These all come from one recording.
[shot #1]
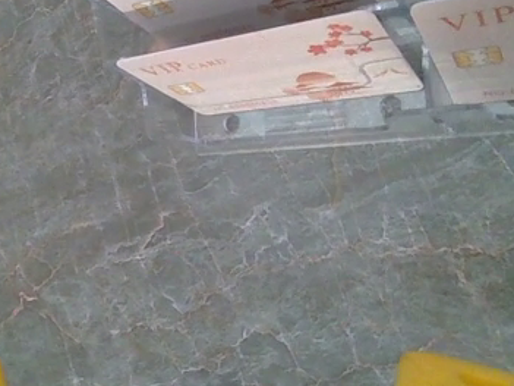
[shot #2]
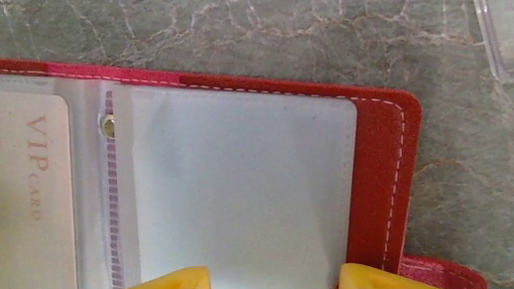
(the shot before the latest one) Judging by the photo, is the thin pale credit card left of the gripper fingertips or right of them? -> right
